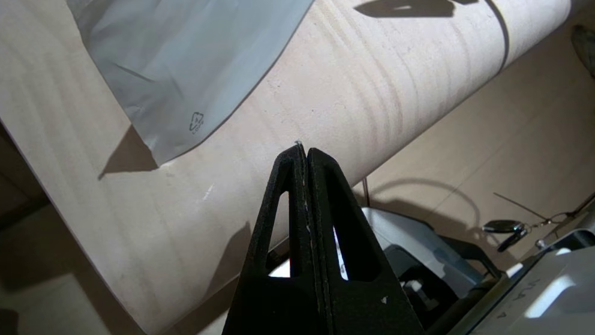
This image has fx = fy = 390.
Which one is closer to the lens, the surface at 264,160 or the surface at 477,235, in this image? The surface at 264,160.
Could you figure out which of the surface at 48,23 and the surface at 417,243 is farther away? The surface at 417,243.
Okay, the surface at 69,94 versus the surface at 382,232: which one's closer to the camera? The surface at 69,94.
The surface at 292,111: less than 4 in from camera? No.
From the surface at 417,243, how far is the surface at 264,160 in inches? 25.7 in.
